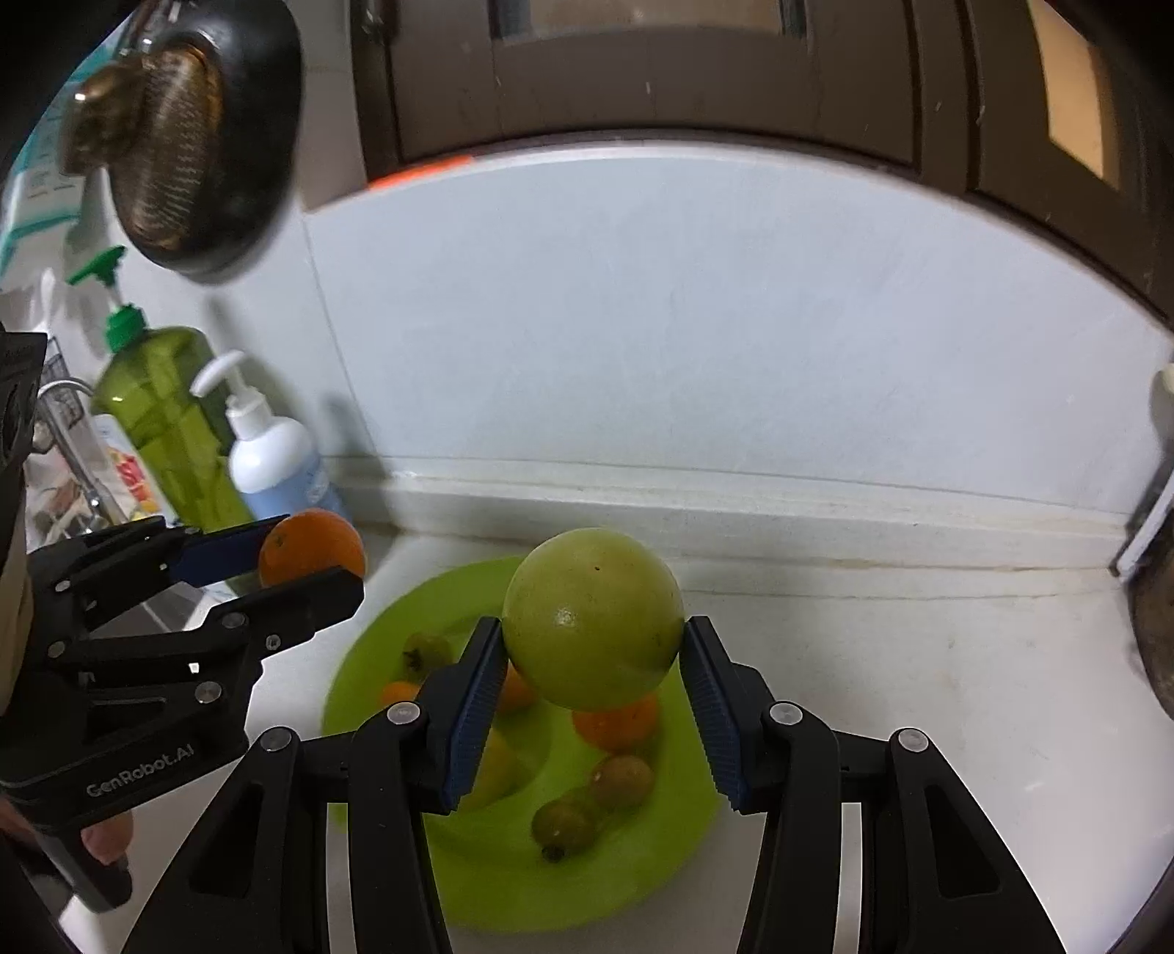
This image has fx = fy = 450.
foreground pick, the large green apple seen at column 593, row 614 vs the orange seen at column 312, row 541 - the large green apple
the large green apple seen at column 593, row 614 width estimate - 1.8 inches
